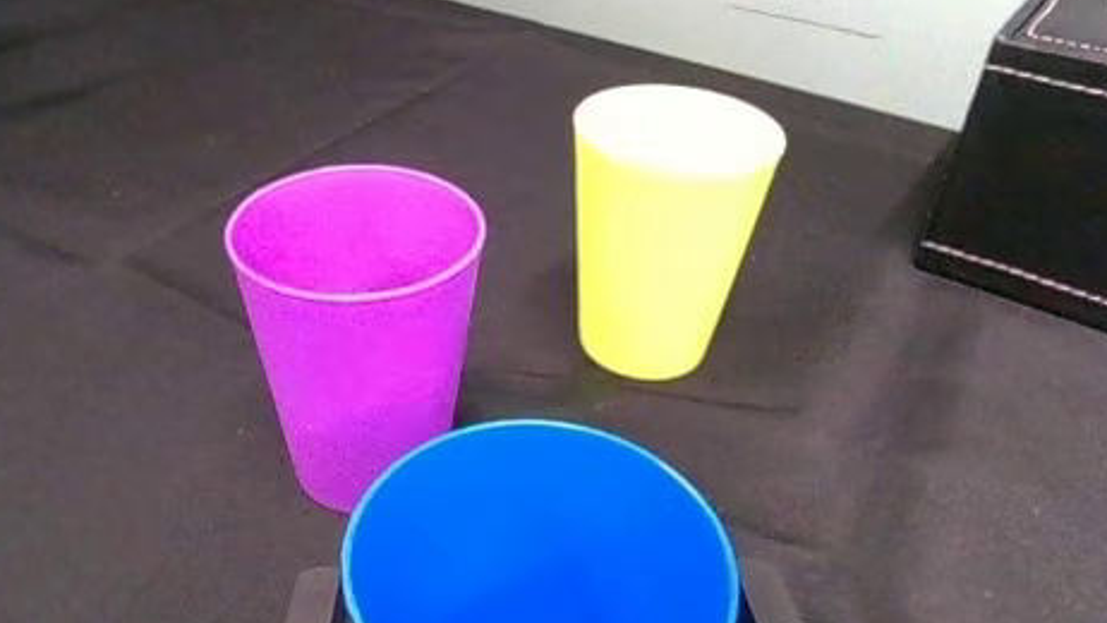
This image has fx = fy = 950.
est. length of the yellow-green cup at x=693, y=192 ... 9 cm
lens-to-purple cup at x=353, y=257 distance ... 27 cm
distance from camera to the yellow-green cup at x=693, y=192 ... 26 cm
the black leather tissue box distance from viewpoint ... 32 cm
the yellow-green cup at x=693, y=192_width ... 5 cm
